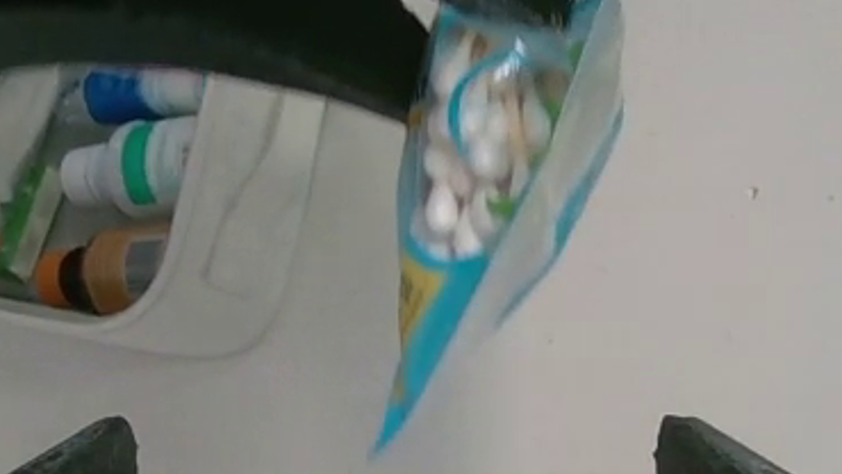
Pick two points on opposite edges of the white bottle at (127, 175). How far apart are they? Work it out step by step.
Actual size: about 3.9 cm
Opposite edges: (127, 126), (127, 213)
Size in pixels = 213 - 126 = 87 px
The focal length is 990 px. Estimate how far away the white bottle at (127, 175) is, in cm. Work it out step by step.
Depth = focal length * actual size / size in pixels = 990 * 3.9 / 87 = 44.4 cm
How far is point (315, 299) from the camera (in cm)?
44.7
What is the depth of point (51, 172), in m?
0.500
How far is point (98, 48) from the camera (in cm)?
19.2
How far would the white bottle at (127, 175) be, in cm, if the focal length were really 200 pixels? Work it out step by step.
Depth = focal length * actual size / size in pixels = 200 * 3.9 / 87 = 9.0 cm
